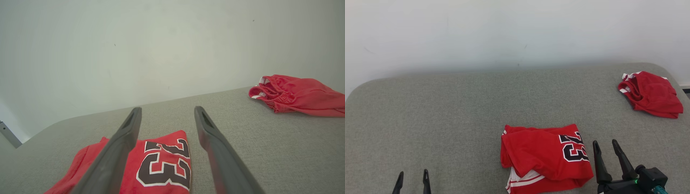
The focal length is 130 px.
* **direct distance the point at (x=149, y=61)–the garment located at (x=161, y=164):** 522 mm.
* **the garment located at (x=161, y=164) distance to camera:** 174 mm.
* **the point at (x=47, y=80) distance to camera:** 679 mm.
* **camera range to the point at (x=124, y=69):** 626 mm.
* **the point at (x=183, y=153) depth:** 203 mm.
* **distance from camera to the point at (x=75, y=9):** 529 mm.
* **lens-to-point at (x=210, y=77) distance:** 614 mm.
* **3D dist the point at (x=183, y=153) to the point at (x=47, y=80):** 850 mm.
